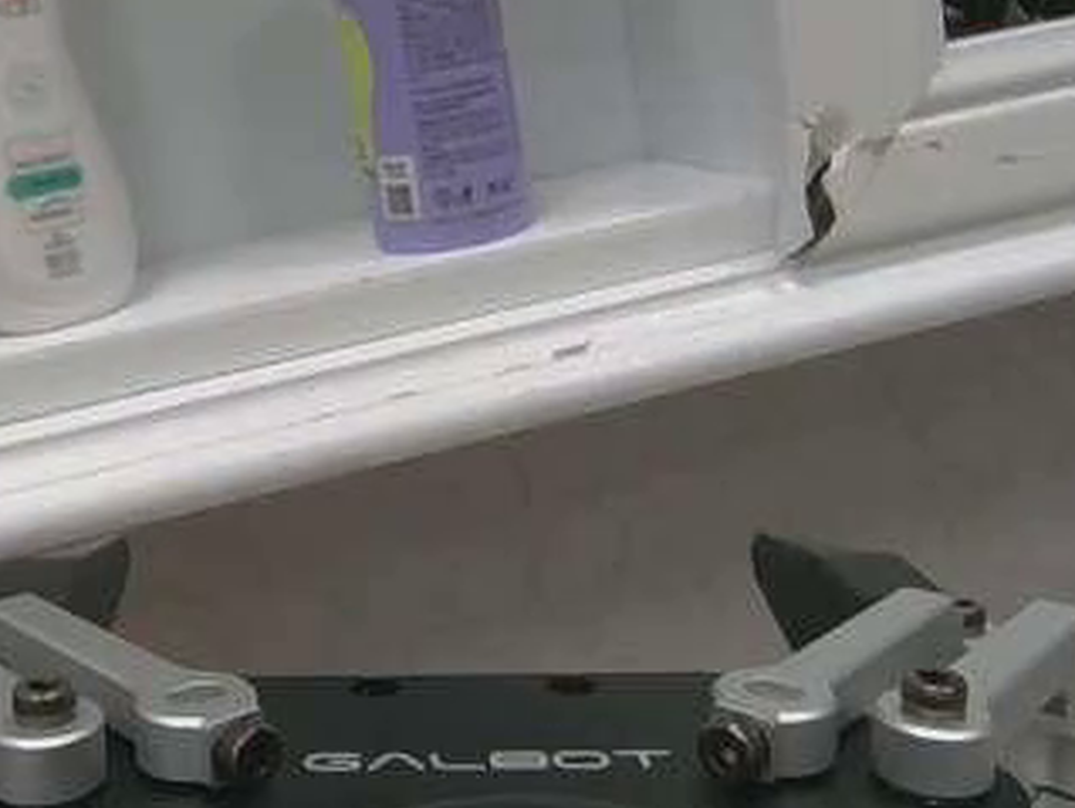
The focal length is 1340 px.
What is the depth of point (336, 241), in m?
0.395
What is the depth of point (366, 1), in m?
0.345
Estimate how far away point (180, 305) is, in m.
0.344
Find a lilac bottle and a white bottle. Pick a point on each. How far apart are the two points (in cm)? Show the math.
Lilac bottle: at (441, 153), depth ≈ 35.0 cm
White bottle: at (35, 201), depth ≈ 33.7 cm
Difference in the image plane ≈ 10.4 cm
Depth difference = 35.0 - 33.7 = 1.3 cm
Straight-line distance = √(difference in the image plane² + depth difference²) = √(10.4² + 1.3²) = 10.5 cm
